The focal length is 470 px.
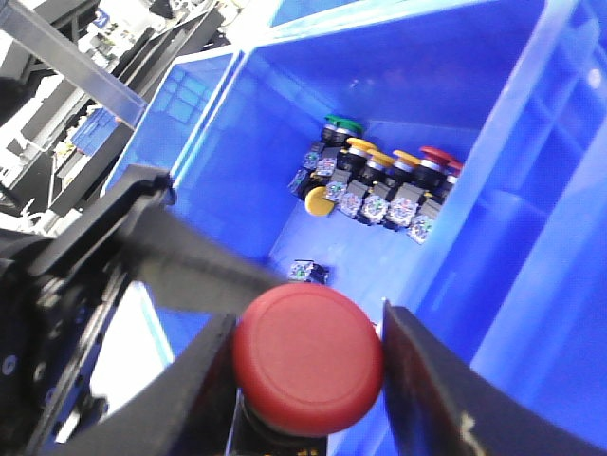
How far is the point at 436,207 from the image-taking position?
0.40m

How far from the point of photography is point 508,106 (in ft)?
0.72

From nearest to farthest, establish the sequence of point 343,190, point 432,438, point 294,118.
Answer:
point 432,438
point 343,190
point 294,118

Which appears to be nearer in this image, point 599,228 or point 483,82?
point 599,228

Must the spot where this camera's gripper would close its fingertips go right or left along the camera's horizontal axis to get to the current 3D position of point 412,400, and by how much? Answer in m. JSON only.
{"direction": "right", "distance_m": 0.018}

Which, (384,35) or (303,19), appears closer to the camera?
(384,35)

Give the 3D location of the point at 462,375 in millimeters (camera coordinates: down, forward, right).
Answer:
(27, 81, 28)

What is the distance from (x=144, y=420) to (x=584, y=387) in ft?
0.60

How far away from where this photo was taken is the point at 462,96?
15.36 inches

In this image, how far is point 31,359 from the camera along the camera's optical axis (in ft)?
0.50

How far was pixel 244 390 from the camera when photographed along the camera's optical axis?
9.1 cm

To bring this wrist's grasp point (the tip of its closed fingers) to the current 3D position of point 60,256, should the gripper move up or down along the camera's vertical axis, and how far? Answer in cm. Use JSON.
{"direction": "up", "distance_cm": 1.9}

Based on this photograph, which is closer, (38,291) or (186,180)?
(38,291)

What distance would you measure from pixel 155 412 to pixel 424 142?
0.46 metres

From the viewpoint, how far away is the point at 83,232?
0.17 metres

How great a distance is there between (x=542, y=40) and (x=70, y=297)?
230 mm

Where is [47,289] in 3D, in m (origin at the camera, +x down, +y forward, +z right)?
(0.024, 0.155, -0.083)

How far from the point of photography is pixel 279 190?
0.63 m

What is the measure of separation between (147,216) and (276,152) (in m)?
0.44

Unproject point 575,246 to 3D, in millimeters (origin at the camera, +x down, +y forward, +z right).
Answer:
(10, 167, 97)

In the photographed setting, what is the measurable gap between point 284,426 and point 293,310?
0.071 ft

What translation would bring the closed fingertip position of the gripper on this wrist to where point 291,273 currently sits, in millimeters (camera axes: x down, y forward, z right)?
(33, 422, -13)

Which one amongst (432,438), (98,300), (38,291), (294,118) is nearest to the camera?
(432,438)

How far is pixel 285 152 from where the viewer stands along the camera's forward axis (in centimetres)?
62.2

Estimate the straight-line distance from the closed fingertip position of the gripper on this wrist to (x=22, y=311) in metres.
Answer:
0.10

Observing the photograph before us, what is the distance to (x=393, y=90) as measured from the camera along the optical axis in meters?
0.45

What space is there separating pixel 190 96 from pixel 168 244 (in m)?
0.86
